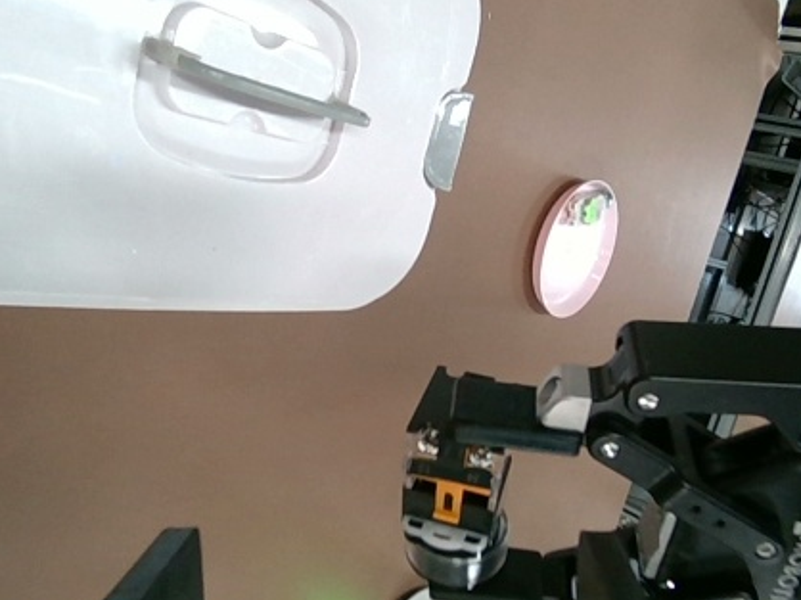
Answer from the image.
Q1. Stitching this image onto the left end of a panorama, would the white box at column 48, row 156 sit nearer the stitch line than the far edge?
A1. No.

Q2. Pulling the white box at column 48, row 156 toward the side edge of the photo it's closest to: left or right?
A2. Left.

